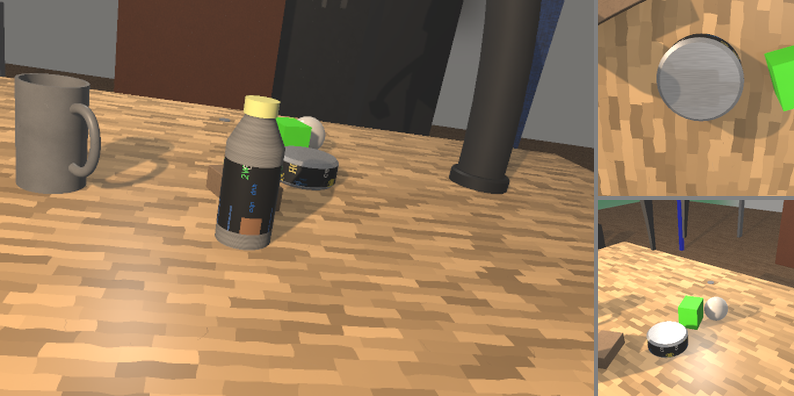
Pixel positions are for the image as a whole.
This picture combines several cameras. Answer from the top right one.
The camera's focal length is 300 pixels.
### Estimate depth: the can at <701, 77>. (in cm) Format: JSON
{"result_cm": 27.9}

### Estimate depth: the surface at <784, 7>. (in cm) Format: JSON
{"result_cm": 28.1}

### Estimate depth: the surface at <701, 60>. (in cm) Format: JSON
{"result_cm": 27.3}

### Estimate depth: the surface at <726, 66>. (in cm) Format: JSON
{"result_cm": 27.3}

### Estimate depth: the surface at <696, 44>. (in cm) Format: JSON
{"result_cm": 26.8}

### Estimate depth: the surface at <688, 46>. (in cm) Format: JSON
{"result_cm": 26.9}

